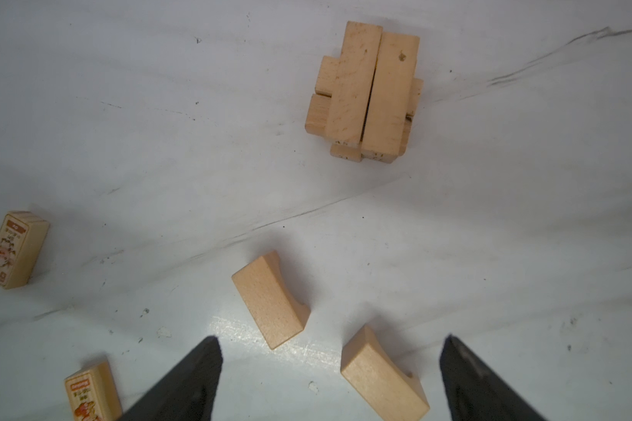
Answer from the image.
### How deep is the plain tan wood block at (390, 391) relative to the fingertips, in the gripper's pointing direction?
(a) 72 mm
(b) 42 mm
b

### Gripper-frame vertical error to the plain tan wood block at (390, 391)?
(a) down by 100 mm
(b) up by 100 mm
a

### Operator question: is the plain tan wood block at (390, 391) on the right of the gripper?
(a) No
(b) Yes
b

